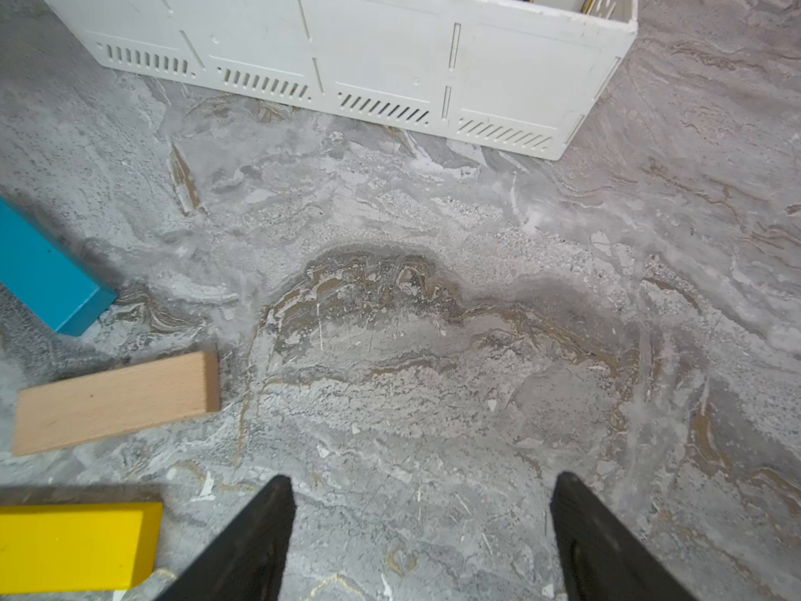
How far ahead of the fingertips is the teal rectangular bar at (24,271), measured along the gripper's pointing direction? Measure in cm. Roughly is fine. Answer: About 12 centimetres.
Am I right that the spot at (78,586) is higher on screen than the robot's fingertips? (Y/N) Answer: N.
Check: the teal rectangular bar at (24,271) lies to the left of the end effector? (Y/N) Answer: Y
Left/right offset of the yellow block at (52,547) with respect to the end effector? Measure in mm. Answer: Best guess: 173 millimetres left.
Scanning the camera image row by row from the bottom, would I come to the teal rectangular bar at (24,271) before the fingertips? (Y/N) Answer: N.
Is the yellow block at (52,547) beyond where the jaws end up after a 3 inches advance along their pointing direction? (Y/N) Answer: N
